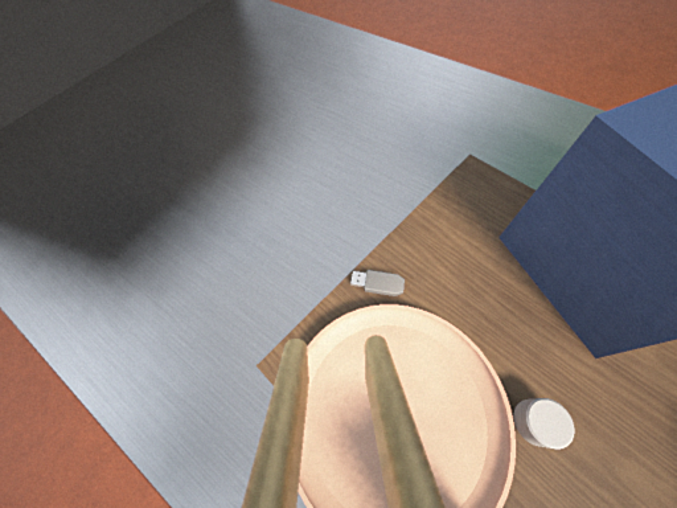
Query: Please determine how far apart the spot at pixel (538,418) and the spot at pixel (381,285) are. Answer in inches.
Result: ~5 inches
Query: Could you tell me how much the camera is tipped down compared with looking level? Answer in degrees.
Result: ~62 deg
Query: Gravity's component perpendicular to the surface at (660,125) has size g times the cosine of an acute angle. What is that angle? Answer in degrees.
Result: ~0 deg
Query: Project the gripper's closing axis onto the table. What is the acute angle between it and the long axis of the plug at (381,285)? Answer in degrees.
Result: ~14 deg
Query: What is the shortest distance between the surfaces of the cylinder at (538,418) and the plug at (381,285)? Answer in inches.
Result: ~4 inches
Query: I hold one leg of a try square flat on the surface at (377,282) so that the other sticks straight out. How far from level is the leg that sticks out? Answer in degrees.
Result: ~89 deg
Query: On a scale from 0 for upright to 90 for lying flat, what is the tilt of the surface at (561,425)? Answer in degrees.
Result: ~90 deg
